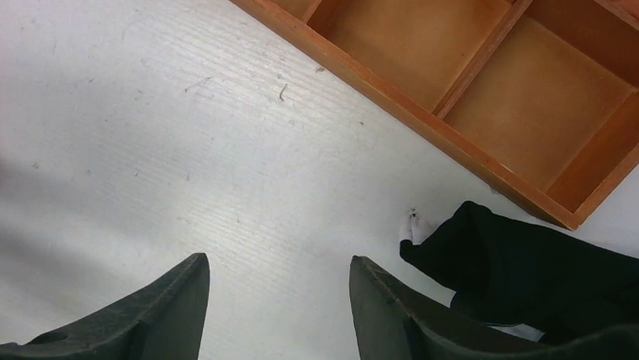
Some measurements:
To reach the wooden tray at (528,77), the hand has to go right.
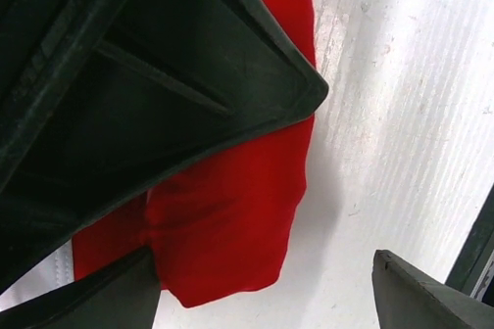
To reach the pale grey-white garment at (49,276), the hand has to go left.
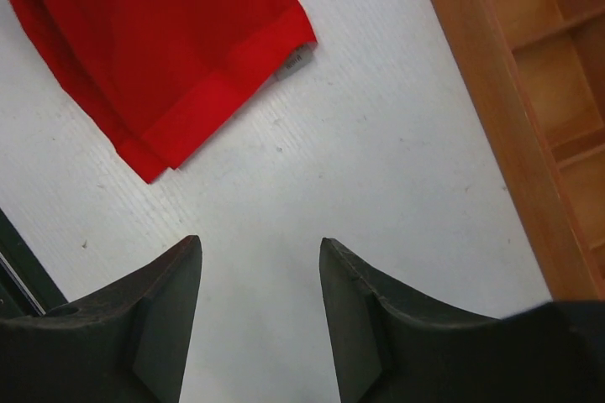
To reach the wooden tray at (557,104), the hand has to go right.
